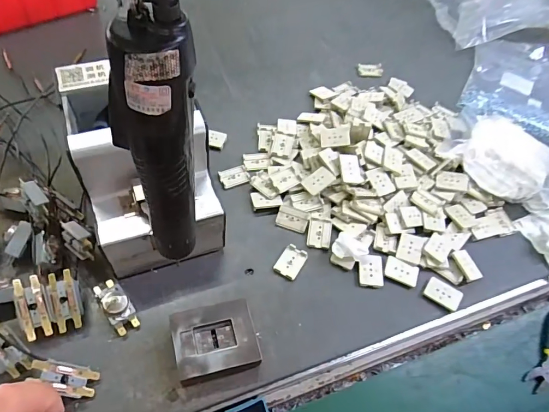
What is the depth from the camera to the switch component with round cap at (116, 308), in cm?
40.8
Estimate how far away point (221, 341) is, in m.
0.382
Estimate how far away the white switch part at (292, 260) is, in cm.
45.8
